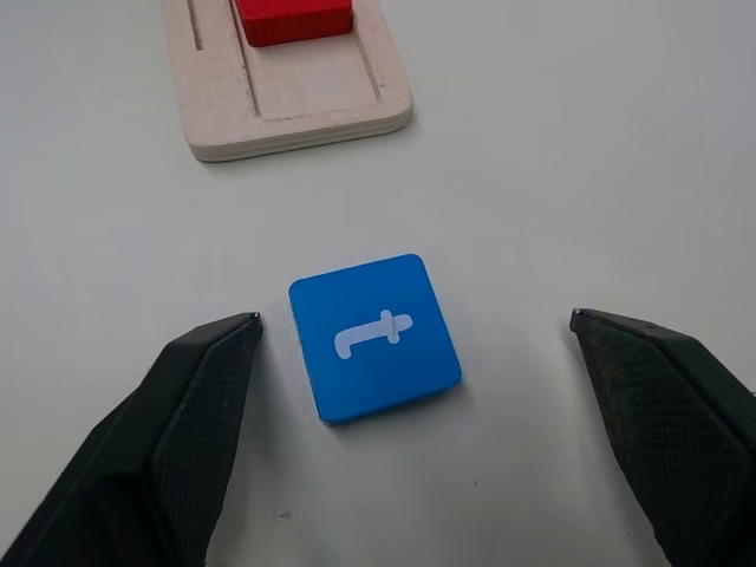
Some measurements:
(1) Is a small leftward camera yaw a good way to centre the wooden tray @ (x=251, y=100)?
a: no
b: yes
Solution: b
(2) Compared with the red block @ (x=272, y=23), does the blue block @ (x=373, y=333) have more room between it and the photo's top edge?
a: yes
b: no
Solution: a
